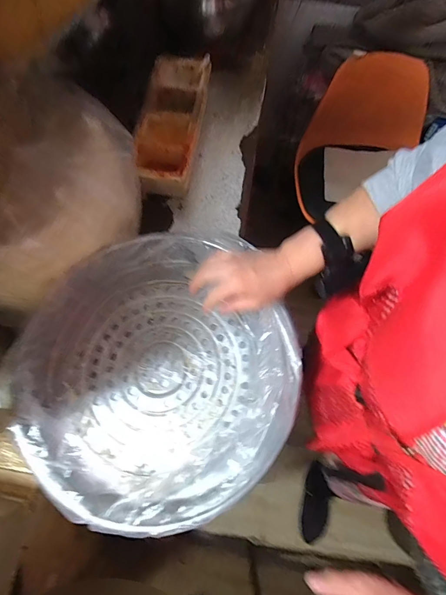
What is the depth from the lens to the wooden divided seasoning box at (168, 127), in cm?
67.0
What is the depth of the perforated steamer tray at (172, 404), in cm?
48.6
